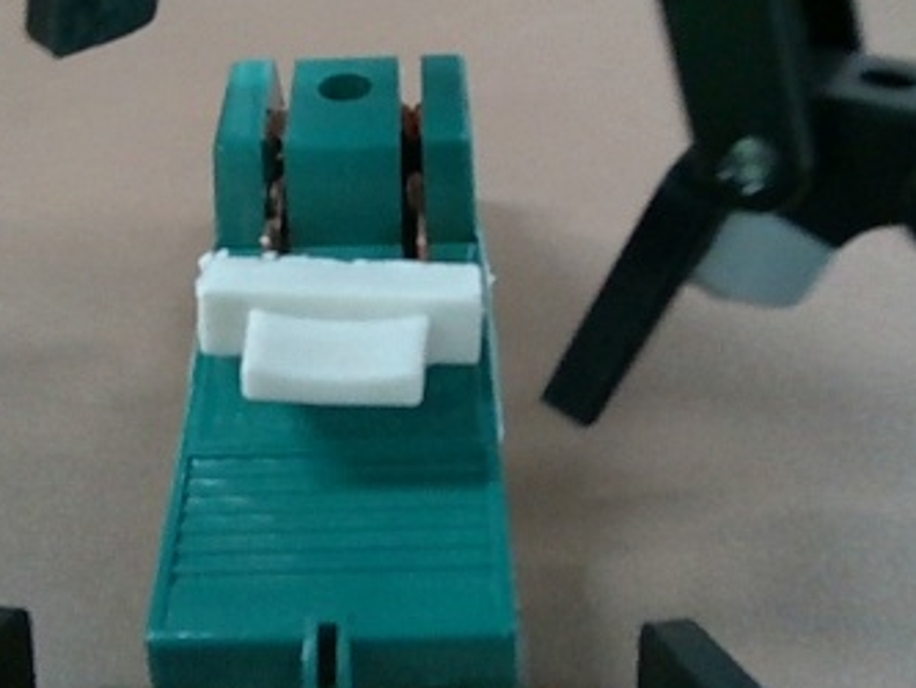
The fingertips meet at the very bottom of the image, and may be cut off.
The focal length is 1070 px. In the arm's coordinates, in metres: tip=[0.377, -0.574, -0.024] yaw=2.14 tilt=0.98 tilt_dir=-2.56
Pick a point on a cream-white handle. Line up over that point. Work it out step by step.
Cream-white handle: at (339, 331)
Where the gripper would land: (343, 657)
Error right in the picture: about 0.004 m
Error up in the picture: about 0.012 m
Picture right, in the arm's axes = (cos(yaw), sin(yaw)) = (cos(2.14), sin(2.14)) = (-0.539, 0.842)
Picture up, in the arm's axes = (-sin(yaw), cos(yaw)) = (-0.842, -0.539)
Move = error right * picture right + error up * picture up = 0.004 * (-0.539, 0.842) + 0.012 * (-0.842, -0.539) = (-0.012, -0.003) m
New position = tip + move = (0.377, -0.574) + (-0.012, -0.003) = (0.365, -0.577) m
Length of the move = sqrt((-0.012)^2 + (-0.003)^2) = 0.012 m
Lined up already (within 0.02 m)? 0.012 < 0.02, so yes
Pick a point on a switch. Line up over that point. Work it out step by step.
Switch: at (339, 518)
Where the gripper would land: (343, 657)
Error right in the picture: about 0.003 m
Error up in the picture: about -0.007 m, ignoring height (the point only appears above the landing spot because of the viewpoint)
Picture right, in the arm's axes = (cos(yaw), sin(yaw)) = (cos(2.14), sin(2.14)) = (-0.539, 0.842)
Picture up, in the arm's axes = (-sin(yaw), cos(yaw)) = (-0.842, -0.539)
Move = error right * picture right + error up * picture up = 0.003 * (-0.539, 0.842) + (-0.007) * (-0.842, -0.539) = (0.004, 0.006) m
New position = tip + move = (0.377, -0.574) + (0.004, 0.006) = (0.381, -0.568) m
Length of the move = sqrt(0.004^2 + 0.006^2) = 0.007 m
Lined up already (within 0.02 m)? 0.007 < 0.02, so yes
